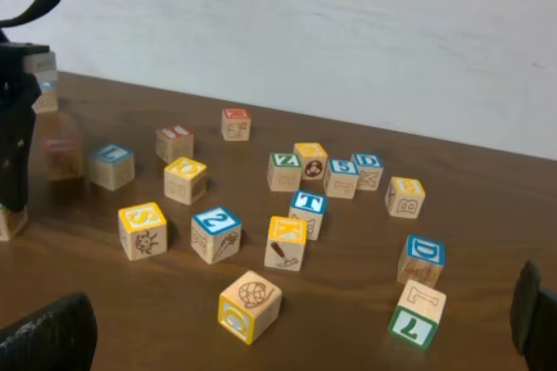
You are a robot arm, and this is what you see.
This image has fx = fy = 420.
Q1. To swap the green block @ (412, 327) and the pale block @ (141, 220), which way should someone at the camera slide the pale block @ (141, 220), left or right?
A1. Right.

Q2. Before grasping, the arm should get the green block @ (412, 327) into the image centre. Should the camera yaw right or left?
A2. Right.

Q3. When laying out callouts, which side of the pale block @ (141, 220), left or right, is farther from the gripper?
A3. Left.

